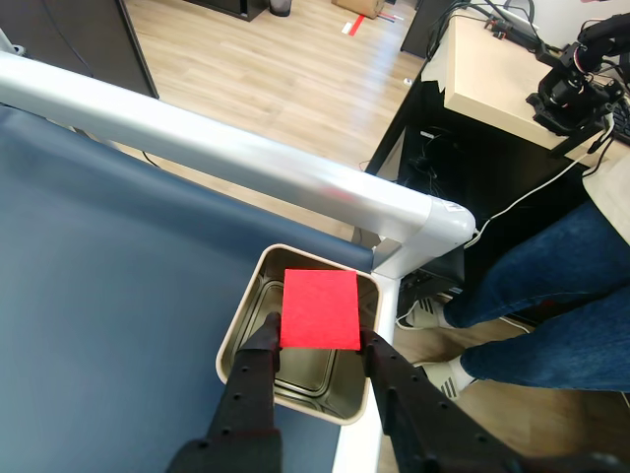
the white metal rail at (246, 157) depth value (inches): 6.8
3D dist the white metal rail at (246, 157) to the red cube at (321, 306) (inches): 4.6
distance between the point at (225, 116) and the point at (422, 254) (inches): 48.4
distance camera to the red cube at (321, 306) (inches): 4.7
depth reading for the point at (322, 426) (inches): 7.3
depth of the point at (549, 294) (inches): 20.2
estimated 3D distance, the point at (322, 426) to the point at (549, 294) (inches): 23.7
